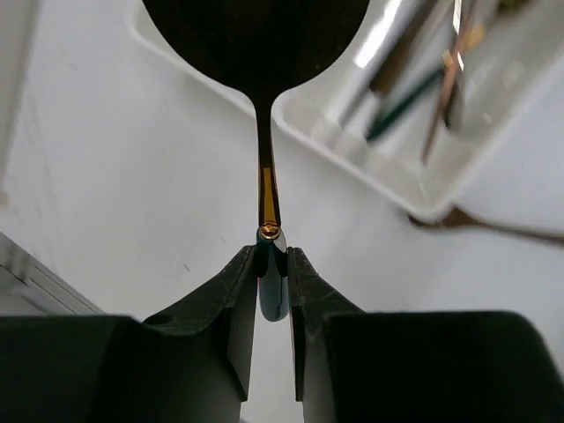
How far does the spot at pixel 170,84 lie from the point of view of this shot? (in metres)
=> The camera is 0.367 m from the spot at pixel 170,84.
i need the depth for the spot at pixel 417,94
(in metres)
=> It's about 0.297 m away.
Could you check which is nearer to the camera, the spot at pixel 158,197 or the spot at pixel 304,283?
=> The spot at pixel 304,283 is closer.
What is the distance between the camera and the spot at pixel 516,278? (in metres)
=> Its depth is about 0.323 m.
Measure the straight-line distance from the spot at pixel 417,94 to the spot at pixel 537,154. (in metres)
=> Around 0.113 m, point to point.
